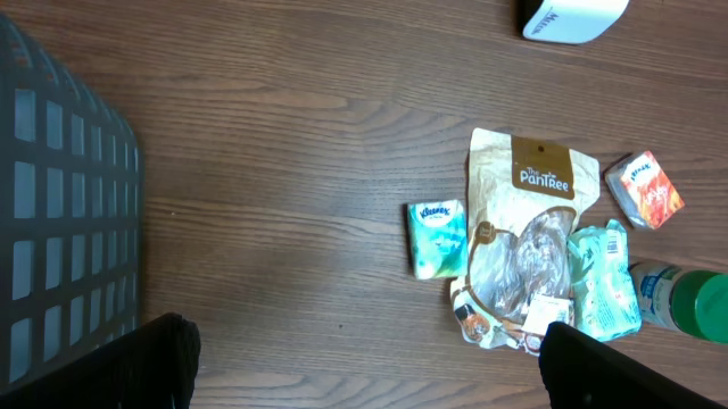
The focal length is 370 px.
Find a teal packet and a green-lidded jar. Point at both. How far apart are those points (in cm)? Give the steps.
Teal packet: at (607, 318), depth ≈ 38.6 cm
Green-lidded jar: at (680, 294), depth ≈ 35.4 cm
Gap in the image plane ≈ 5.9 cm
Depth gap = 38.6 - 35.4 = 3.2 cm
Total distance = sqrt(gap in the image plane^2 + depth gap^2) = sqrt(5.9^2 + 3.2^2) = 6.7 cm
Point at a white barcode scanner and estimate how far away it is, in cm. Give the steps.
Position in the image: (567, 22)
Edges: (527, 22), (614, 22)
Size in the image = 614 - 527 = 87 px
Physical size ≈ 8.9 cm
Distance = focal length * physical size / size in the image = 370 * 8.9 / 87 = 37.9 cm
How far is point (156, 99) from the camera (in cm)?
35.5
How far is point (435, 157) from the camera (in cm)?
39.4
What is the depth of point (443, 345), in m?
0.391
